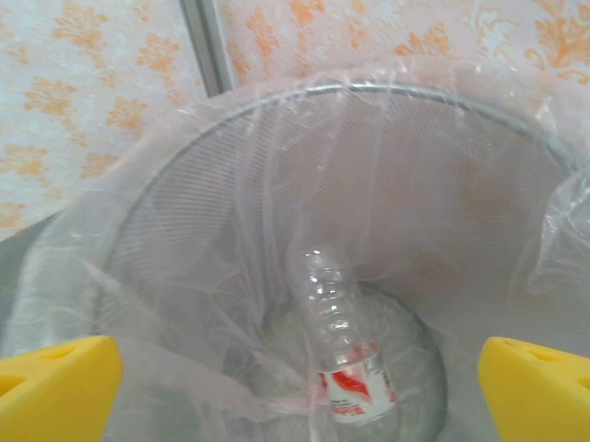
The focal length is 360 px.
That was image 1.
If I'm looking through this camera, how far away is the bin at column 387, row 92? approx. 221 mm
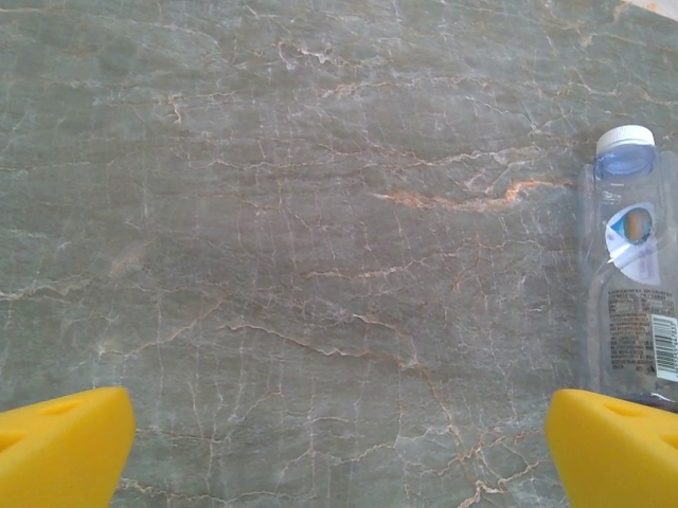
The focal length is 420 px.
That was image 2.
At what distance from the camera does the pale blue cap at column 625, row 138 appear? approx. 267 mm
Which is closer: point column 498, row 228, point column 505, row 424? point column 505, row 424
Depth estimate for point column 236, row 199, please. approx. 238 mm
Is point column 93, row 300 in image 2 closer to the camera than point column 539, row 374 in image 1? no
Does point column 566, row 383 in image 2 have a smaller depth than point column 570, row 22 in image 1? no
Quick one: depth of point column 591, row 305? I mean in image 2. approx. 224 mm
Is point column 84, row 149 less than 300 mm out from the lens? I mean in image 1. no
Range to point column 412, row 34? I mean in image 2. approx. 325 mm
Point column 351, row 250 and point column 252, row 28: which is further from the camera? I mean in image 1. point column 252, row 28
